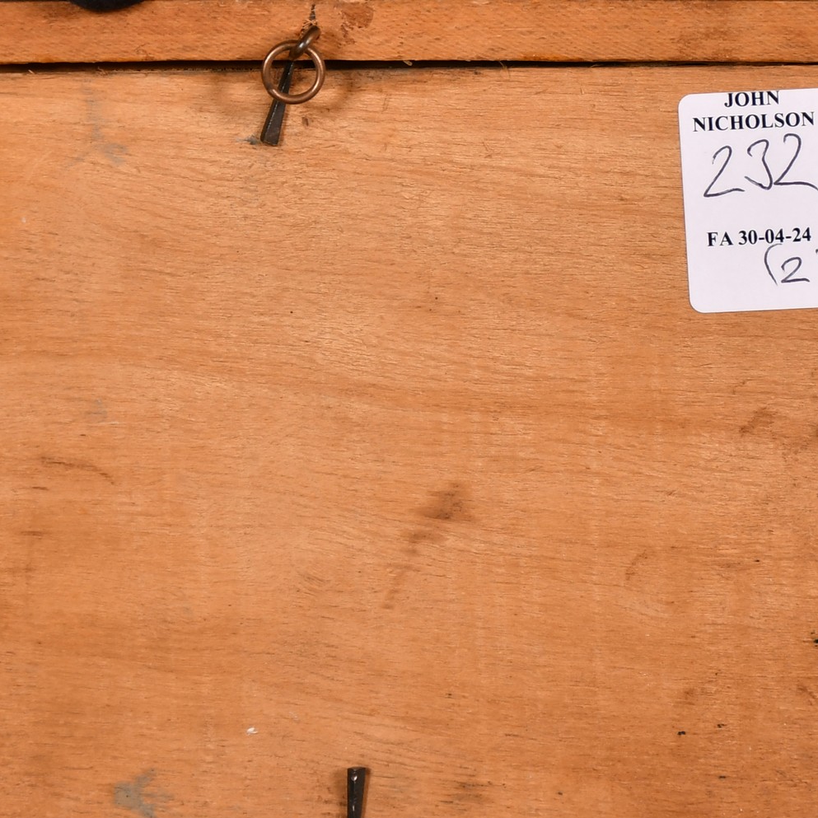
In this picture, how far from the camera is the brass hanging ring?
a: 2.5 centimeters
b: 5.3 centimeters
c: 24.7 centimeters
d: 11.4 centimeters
c

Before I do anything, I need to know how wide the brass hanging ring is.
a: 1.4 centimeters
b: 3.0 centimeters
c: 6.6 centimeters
a

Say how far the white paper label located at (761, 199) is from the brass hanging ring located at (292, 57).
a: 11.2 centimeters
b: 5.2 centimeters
a

